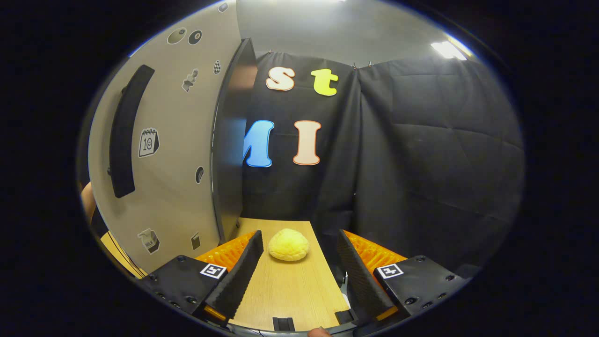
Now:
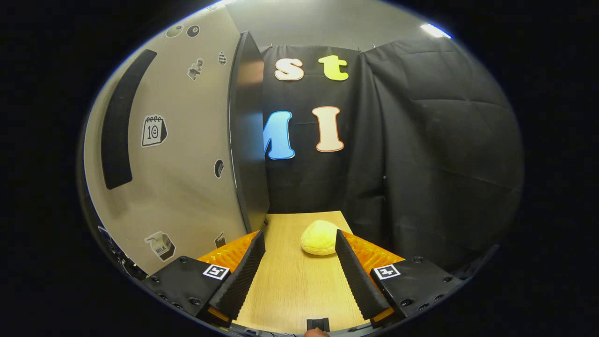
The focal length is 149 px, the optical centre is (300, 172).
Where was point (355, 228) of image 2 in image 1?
[322, 238]
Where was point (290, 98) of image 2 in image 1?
[276, 109]
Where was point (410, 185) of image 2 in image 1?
[379, 202]
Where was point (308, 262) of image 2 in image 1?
[274, 266]
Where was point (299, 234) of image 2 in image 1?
[267, 240]
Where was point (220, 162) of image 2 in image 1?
[201, 169]
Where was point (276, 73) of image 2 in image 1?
[267, 81]
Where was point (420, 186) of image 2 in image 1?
[388, 205]
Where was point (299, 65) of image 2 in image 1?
[291, 76]
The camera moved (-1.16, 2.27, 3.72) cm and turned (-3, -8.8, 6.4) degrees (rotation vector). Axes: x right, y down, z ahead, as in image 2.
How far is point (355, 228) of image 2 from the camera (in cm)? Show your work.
In image 1: (322, 238)
Lens distortion: too large to triangulate
Depth by eye ≈ 86.2 cm
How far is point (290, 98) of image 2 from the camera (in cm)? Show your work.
In image 1: (276, 109)
Lens distortion: too large to triangulate
Depth by eye ≈ 75.0 cm
